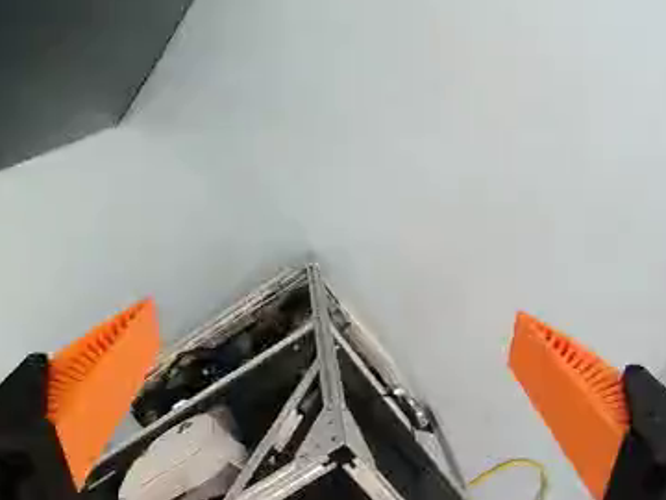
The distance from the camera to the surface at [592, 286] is 1.172 meters.
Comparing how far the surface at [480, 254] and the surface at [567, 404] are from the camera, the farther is the surface at [480, 254].
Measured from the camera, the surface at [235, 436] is 0.697 meters away.
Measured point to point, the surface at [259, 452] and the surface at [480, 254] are 0.740 meters apart.
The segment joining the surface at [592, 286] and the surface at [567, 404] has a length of 1.202 meters.
